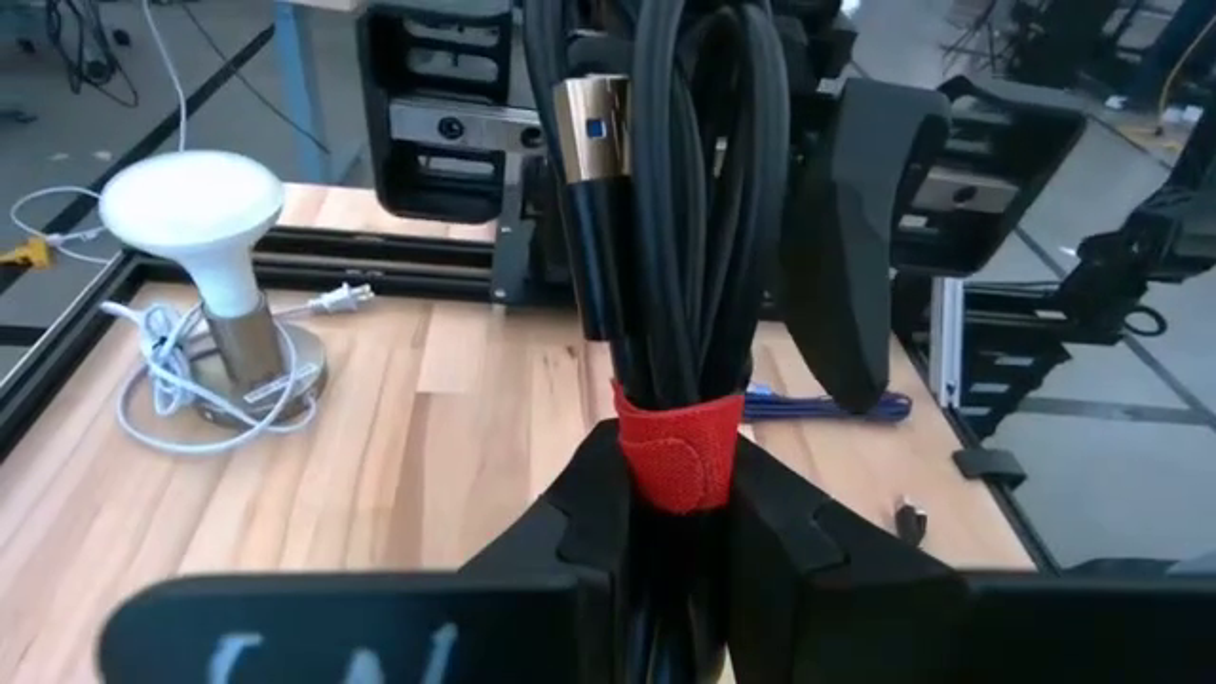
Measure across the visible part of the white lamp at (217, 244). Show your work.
Physical size ≈ 17.9 cm
Opposite edges: (164, 154), (303, 392)
Size in the image = √((303 - 164)² + (392 - 154)²) = 276 px
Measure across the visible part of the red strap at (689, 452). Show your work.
Physical size ≈ 1.6 cm
Opposite edges: (619, 445), (734, 457)
Size in the image = √((734 - 619)² + (457 - 445)²) = 116 px
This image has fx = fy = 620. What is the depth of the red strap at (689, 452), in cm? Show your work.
Depth = focal length · physical size / size in the image = 620 · 1.6 / 116 = 8.6 cm
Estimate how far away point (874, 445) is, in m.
0.53
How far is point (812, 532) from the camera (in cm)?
6.6
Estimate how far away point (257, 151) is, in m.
2.21
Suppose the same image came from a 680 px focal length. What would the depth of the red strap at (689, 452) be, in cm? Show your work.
Depth = focal length · physical size / size in the image = 680 · 1.6 / 116 = 9.4 cm
